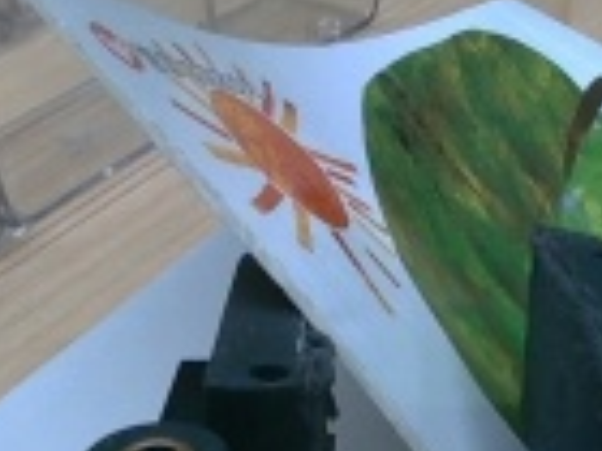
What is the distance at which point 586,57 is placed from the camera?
0.203 meters

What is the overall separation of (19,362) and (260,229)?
0.442 feet

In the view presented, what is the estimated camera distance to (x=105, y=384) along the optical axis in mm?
195

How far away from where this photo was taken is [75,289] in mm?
233

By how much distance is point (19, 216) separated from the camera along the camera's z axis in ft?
0.822

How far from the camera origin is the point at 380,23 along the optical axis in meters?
0.337

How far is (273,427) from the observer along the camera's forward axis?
0.244ft

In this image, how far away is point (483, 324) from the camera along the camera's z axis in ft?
0.382

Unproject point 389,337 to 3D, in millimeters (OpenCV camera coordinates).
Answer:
(9, 12, 98)

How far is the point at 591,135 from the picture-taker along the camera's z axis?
0.185m

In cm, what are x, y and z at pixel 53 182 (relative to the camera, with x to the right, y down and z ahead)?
(-6.9, -1.2, 26.6)

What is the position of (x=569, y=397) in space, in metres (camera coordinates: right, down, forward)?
(0.025, 0.016, 0.084)

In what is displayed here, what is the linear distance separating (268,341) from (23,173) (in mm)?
204

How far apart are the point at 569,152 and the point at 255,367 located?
0.389 ft

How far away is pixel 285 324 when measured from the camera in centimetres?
8.7
